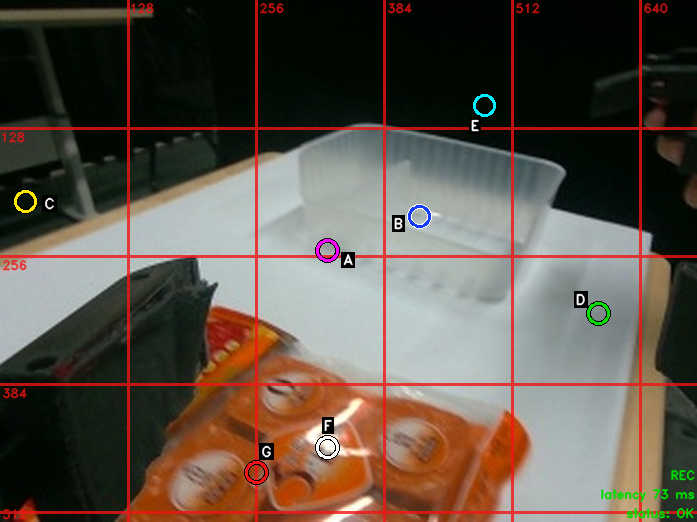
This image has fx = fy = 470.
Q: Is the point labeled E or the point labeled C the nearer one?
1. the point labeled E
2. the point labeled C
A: 1
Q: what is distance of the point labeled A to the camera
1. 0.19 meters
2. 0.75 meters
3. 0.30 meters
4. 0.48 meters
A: 4
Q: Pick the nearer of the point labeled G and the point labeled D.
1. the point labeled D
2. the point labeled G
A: 2
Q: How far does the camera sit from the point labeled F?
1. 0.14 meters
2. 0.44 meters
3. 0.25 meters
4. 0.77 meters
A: 3
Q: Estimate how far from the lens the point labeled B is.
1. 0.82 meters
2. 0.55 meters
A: 2
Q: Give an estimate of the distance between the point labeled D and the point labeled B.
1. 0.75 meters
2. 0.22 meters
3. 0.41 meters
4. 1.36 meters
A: 2
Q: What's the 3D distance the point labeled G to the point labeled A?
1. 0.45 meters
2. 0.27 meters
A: 2
